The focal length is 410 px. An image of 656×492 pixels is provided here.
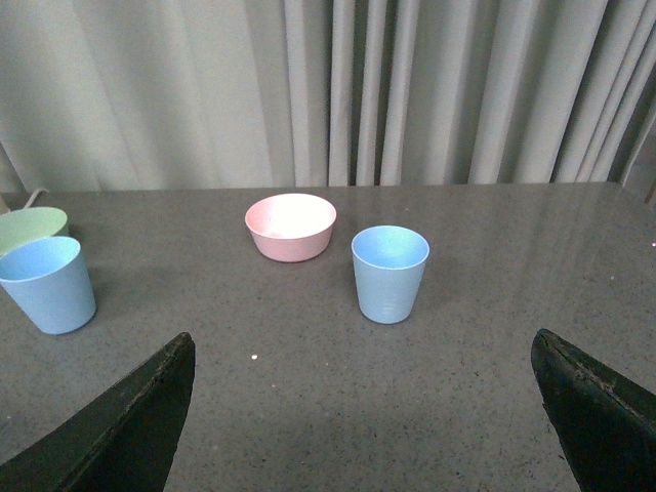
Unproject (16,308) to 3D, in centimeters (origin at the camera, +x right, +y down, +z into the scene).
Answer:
(-35.6, 6.5, 46.2)

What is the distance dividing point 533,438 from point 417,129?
1.627ft

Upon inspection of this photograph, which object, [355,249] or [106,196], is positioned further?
[106,196]

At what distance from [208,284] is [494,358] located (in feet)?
1.071

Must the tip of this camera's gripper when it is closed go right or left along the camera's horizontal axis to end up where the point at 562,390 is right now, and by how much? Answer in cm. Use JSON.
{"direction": "right", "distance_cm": 4.3}

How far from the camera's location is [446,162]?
701 millimetres

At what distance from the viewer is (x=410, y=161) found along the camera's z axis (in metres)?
0.705

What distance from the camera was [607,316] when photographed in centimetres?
43.6

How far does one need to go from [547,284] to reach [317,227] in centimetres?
30.1

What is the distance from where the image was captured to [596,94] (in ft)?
2.003

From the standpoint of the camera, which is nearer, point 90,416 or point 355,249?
point 90,416

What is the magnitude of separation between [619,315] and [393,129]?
1.314 ft

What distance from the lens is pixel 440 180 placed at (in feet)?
2.358

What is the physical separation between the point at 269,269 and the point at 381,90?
33.2cm

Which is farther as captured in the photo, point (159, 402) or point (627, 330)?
point (627, 330)

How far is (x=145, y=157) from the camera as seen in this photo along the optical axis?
693mm

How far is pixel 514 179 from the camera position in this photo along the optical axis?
727 mm

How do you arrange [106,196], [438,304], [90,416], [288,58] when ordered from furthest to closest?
[106,196], [288,58], [438,304], [90,416]

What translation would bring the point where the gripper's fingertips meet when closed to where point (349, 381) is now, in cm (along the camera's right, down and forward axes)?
(1.1, 9.6, 26.9)

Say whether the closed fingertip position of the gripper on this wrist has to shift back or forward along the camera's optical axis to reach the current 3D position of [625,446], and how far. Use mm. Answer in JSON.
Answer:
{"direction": "back", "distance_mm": 28}

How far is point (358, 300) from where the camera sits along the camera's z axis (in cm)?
46.2

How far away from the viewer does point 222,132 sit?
0.664m

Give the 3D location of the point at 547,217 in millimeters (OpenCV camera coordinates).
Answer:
(335, -50, 620)

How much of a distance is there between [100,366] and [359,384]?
247mm

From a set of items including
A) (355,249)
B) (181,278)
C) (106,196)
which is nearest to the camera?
(355,249)

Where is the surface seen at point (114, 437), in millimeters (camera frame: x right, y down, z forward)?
(-35, 31, 67)

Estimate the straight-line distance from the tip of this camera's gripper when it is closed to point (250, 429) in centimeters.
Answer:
27.1
